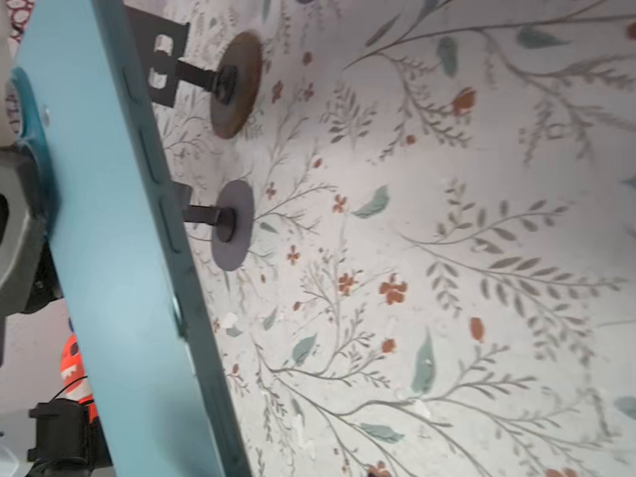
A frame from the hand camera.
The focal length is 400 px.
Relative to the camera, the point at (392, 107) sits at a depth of 10 in.
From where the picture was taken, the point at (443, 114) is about 9 in away.
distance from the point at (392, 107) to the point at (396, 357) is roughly 5 in
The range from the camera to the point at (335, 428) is 10 in.
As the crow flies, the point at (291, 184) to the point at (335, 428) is 7 in.
